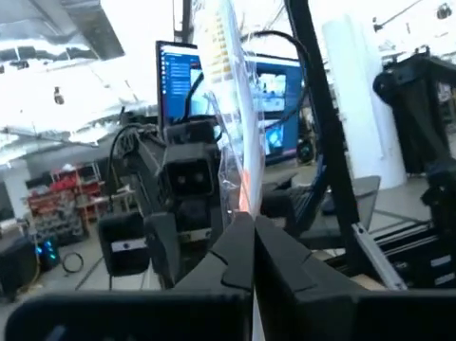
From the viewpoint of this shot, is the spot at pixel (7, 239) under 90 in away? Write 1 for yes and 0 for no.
0

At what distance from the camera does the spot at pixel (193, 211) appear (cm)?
Its depth is about 30.1 cm.

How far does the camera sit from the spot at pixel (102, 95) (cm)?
Depth: 419.2 cm.

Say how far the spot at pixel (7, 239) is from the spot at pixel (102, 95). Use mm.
approx 2298 mm

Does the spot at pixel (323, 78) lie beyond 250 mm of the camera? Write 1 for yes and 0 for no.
1

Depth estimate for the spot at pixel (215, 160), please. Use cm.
It's 29.9 cm away.

